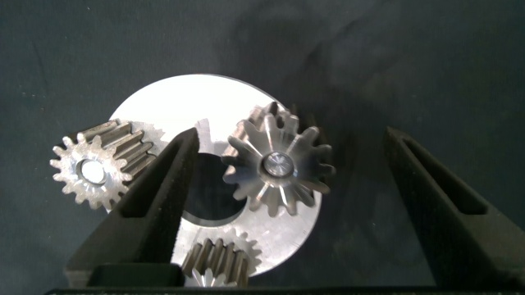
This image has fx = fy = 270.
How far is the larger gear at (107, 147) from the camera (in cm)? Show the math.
Actual size ≈ 4.7 cm
Edges: (71, 192), (128, 123)
Apparent size = √((128 - 71)² + (192 - 123)²) = 89 px
Distance from the camera = focal length × actual size / apparent size = 270 × 4.7 / 89 = 14.3 cm
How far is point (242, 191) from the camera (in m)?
0.116
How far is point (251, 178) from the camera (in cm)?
11.3
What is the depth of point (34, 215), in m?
0.184
